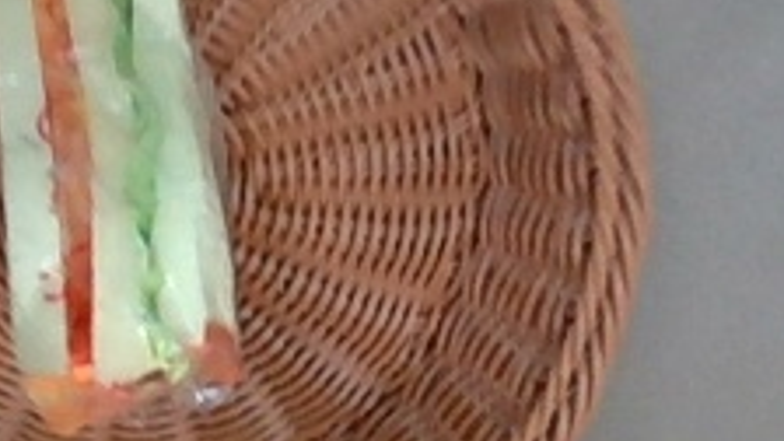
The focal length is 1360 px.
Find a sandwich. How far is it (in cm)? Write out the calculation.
Location: (117, 232)
Edges: (2, 163), (211, 137)
Size in pixels = sqrt((211 - 2)^2 + (163 - 137)^2) = 211 px
Actual size: about 5.2 cm
Distance = focal length * actual size / size in pixels = 1360 * 5.2 / 211 = 33.5 cm
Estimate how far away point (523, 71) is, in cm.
38.0
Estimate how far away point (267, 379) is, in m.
0.424
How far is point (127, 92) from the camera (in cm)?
33.9
